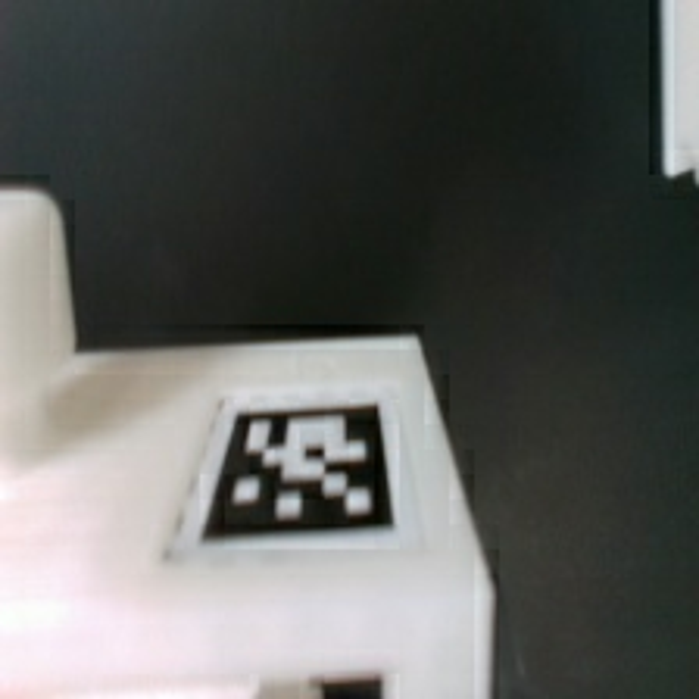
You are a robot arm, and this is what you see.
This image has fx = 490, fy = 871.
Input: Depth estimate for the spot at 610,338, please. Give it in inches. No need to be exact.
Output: The depth of the spot at 610,338 is 4 in.
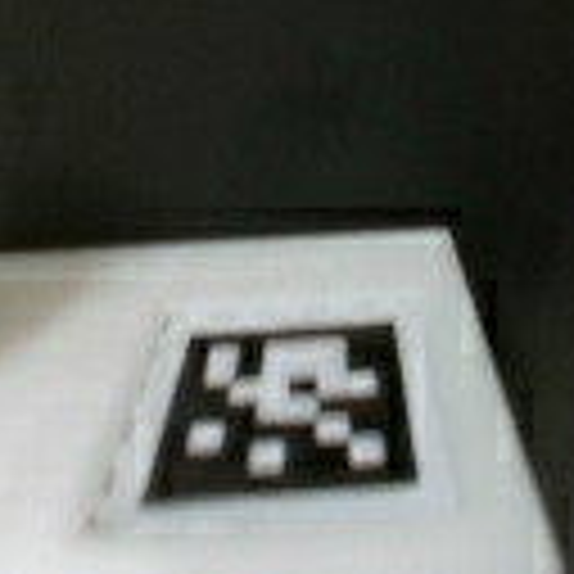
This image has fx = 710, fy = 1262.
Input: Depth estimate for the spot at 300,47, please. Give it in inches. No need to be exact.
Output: The depth of the spot at 300,47 is 3 in.
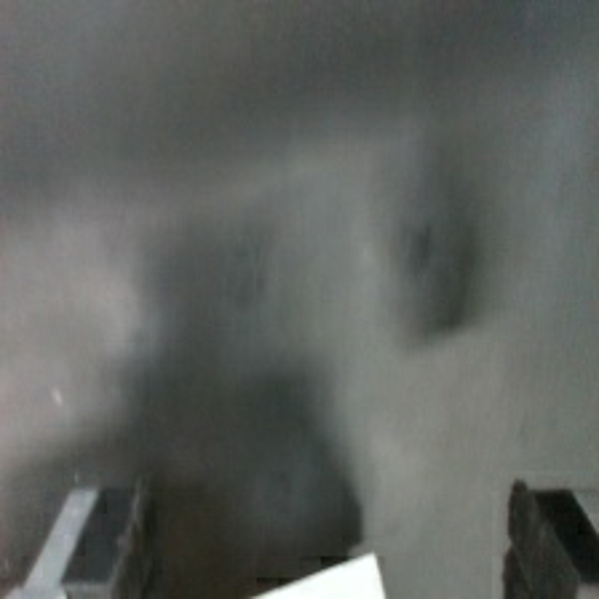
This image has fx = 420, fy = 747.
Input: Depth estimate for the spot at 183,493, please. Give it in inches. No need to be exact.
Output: The depth of the spot at 183,493 is 4 in.
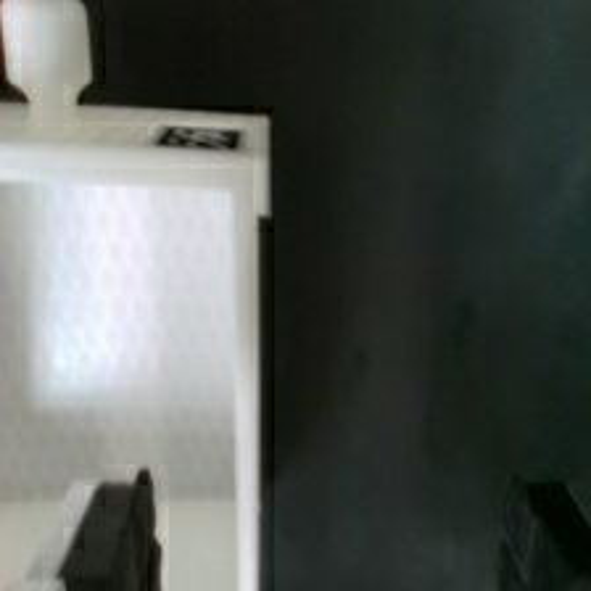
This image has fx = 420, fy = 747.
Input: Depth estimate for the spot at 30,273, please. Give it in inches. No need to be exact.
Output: The depth of the spot at 30,273 is 5 in.
